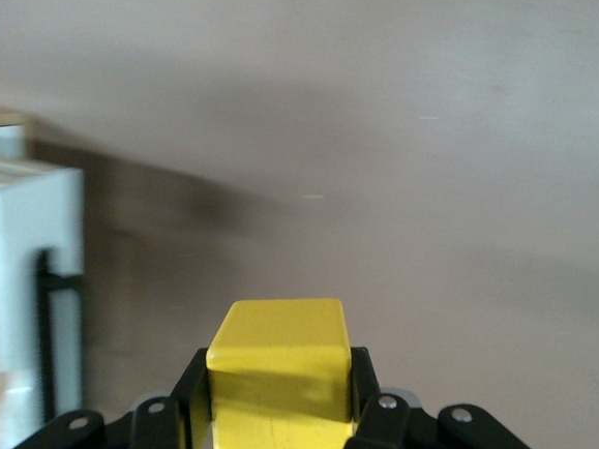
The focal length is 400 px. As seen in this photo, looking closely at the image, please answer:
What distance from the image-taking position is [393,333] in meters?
0.446

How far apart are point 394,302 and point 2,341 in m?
0.347

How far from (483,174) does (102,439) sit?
1.200 ft

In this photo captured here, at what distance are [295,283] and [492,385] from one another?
25.0 cm

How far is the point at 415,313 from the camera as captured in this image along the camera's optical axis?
434 mm

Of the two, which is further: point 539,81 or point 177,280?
point 177,280

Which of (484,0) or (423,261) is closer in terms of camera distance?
(484,0)

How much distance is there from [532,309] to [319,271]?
0.225m

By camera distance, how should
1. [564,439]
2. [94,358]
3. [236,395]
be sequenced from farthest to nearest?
1. [94,358]
2. [564,439]
3. [236,395]

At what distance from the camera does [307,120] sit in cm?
38.8

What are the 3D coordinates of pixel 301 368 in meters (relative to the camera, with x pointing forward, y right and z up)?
(0.140, 0.001, -0.050)

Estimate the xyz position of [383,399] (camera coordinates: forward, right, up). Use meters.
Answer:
(0.114, 0.024, -0.050)

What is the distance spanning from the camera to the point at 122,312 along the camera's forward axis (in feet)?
1.659

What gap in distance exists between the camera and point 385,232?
0.410 meters

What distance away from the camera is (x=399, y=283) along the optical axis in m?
0.426

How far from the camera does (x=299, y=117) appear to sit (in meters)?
0.388

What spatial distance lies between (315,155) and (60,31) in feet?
0.938

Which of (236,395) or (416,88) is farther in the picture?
(416,88)

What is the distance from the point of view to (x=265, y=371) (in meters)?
0.140

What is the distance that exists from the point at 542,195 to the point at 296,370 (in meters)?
0.336

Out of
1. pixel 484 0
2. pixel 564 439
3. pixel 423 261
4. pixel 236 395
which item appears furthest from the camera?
pixel 564 439

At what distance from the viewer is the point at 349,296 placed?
0.441 meters

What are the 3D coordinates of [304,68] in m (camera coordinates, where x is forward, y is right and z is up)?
(0.373, 0.005, 0.146)
